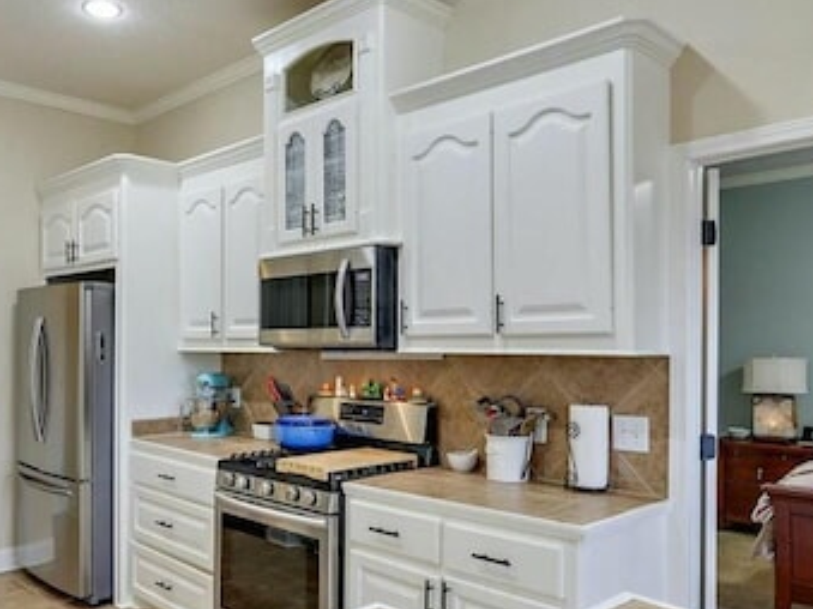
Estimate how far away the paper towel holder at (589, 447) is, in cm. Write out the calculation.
Edges: (590, 404), (588, 491)
Actual size: about 31.3 cm
Apparent size = sqrt((590 - 588)^2 + (491 - 404)^2) = 87 px
Focal length: about 780 px
Distance from the camera = focal length * actual size / apparent size = 780 * 31.3 / 87 = 280.6 cm
